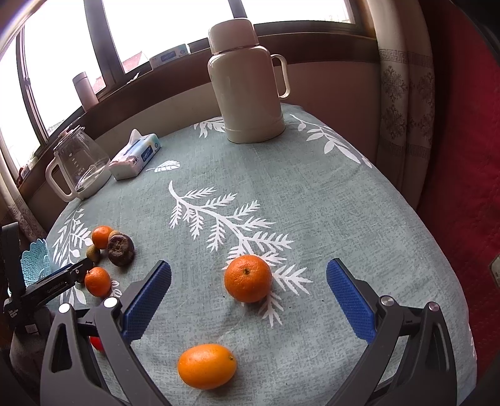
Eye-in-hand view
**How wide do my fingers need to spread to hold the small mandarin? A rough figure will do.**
Around 39 millimeters

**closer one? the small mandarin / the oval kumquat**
The oval kumquat

